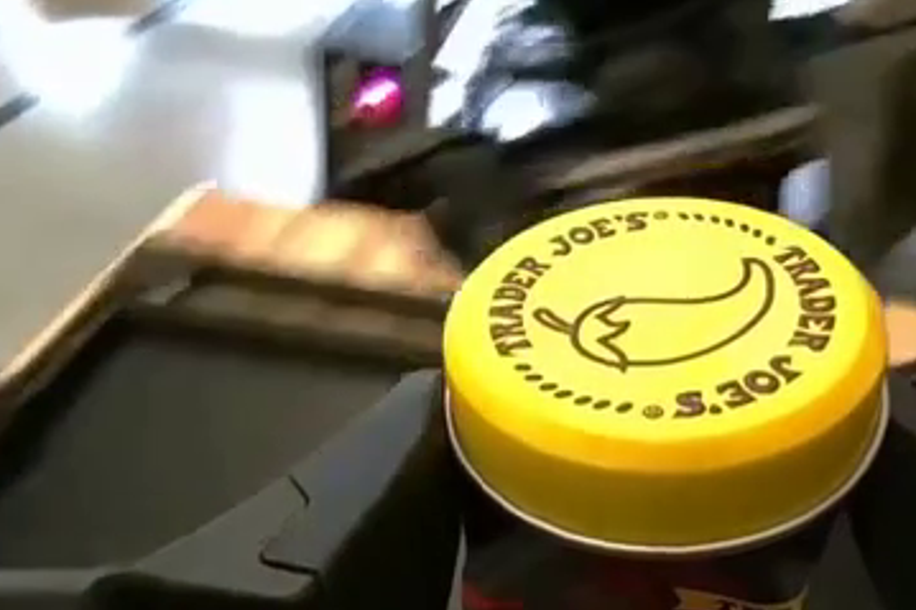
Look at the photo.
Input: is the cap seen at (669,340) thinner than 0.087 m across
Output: yes
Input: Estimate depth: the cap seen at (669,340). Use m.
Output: approximately 0.085 m
